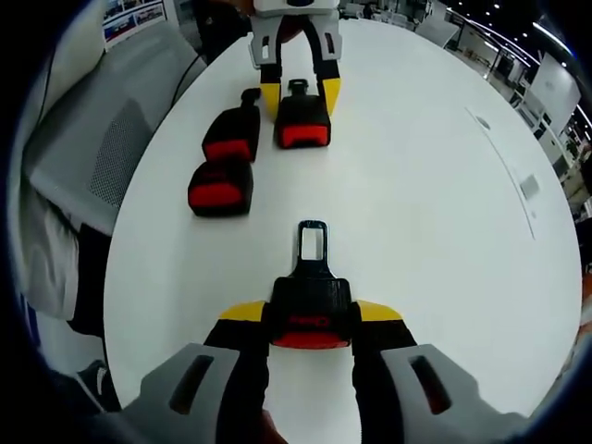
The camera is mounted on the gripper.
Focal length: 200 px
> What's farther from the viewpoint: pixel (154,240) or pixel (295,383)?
pixel (154,240)
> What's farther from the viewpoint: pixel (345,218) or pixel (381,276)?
pixel (345,218)
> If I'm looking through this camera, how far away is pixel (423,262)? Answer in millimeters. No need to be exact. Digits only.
142
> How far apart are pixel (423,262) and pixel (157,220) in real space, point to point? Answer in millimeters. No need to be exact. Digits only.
251
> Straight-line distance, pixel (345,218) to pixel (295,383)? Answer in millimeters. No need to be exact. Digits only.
136
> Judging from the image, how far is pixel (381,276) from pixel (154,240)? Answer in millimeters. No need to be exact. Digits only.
204
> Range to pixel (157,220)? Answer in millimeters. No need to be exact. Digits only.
159
